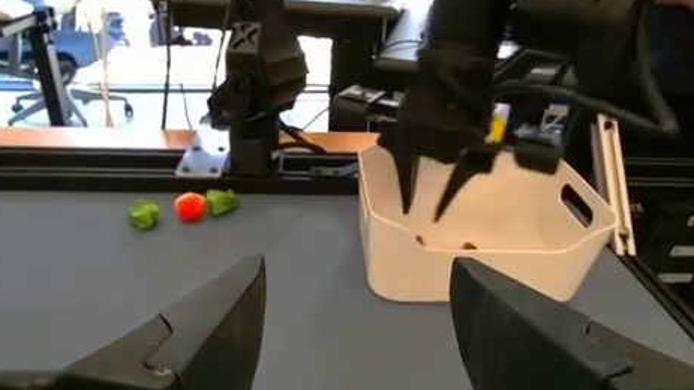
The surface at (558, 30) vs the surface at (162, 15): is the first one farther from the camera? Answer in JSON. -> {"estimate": false}
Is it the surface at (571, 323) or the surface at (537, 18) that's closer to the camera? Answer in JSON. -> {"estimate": "surface at (571, 323)"}
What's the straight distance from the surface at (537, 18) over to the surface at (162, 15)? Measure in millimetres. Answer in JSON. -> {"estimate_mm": 732}
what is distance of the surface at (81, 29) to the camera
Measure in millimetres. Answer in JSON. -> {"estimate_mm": 2315}
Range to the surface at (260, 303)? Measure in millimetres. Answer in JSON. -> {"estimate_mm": 92}
